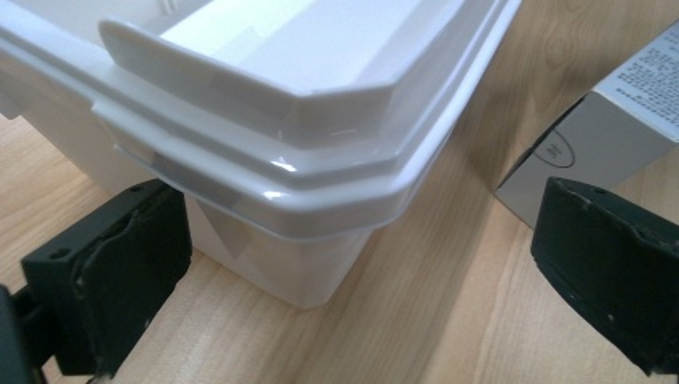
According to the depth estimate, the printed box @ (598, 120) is 0.144 meters from the camera.
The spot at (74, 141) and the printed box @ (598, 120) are 0.207 meters apart.
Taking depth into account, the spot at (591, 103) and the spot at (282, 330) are 0.168 meters apart.
